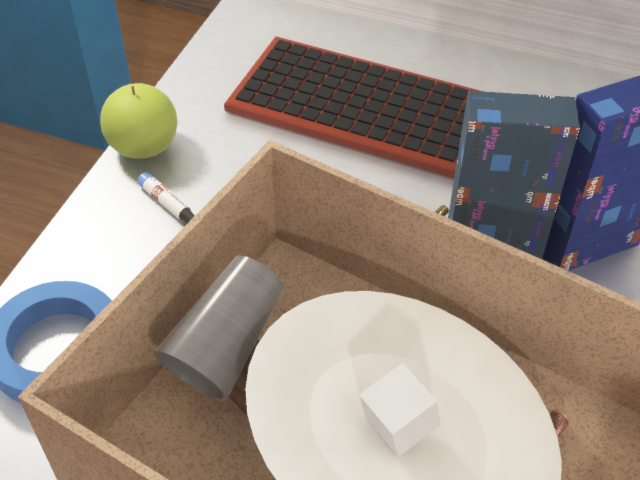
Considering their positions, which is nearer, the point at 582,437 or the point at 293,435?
the point at 293,435

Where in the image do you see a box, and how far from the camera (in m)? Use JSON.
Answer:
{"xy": [600, 180], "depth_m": 0.752}

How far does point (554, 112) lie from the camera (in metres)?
0.71

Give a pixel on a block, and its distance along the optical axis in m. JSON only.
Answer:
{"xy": [400, 409], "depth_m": 0.622}

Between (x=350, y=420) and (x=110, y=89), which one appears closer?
(x=350, y=420)

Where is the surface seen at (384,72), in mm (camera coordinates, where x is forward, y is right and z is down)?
(1007, 71, -185)

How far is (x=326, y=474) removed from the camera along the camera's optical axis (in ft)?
2.02

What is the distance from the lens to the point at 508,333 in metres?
0.76

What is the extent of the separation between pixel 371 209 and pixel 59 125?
1.56 meters

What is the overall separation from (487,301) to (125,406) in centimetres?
30.7

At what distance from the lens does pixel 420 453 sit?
0.66 meters

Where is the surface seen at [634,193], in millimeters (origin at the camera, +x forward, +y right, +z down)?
(789, 272, -40)

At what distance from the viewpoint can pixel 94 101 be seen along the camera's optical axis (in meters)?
2.04

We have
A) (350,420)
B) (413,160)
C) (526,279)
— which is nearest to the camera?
(350,420)

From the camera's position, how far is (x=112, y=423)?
73.0cm

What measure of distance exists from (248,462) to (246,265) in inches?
6.04

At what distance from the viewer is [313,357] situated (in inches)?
27.01

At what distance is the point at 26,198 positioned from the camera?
2054mm

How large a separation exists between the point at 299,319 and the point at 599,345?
0.770 feet
